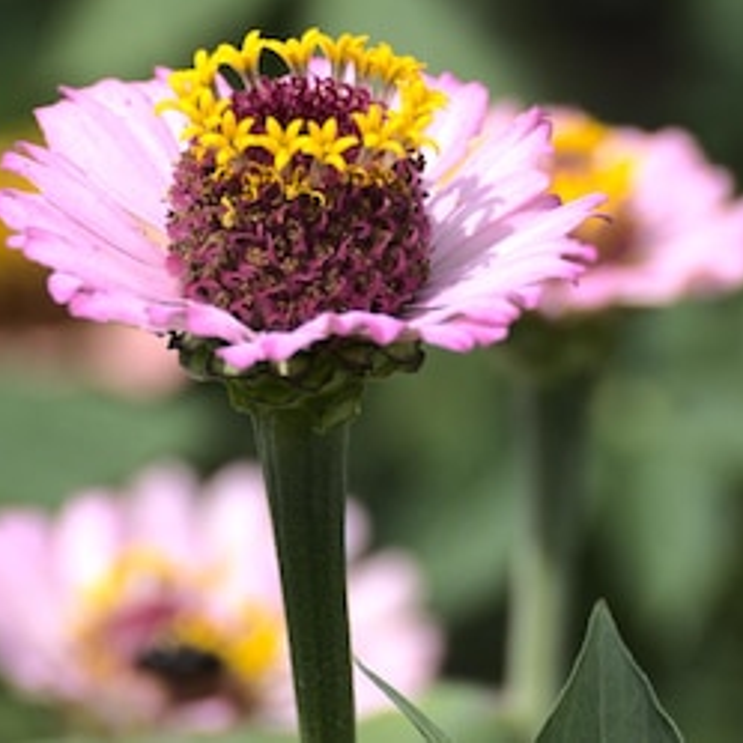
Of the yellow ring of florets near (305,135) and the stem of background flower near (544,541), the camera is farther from the stem of background flower.
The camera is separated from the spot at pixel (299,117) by 44 cm.
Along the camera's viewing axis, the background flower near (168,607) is 58 cm out.
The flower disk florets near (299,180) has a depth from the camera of 43 cm.
